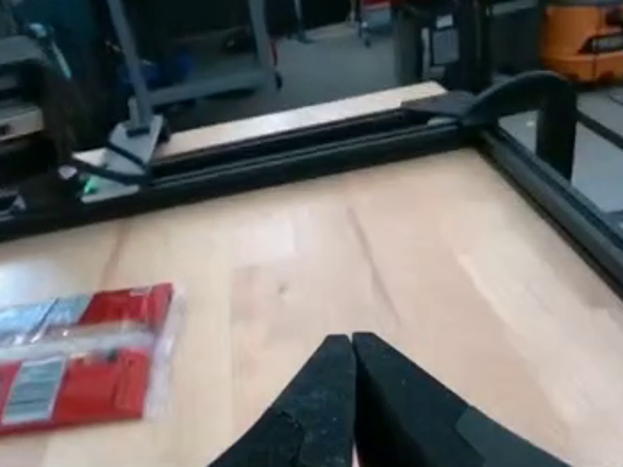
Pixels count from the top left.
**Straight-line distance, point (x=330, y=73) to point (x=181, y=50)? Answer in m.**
0.92 m

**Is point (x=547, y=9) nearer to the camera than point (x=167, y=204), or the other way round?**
Point (x=167, y=204)

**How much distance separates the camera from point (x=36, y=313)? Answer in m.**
0.34 m

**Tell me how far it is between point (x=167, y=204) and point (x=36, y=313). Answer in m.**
0.15 m

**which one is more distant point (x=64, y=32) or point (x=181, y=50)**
Point (x=181, y=50)

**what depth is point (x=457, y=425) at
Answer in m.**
0.07 m

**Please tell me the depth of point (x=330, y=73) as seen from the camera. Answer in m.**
3.49 m

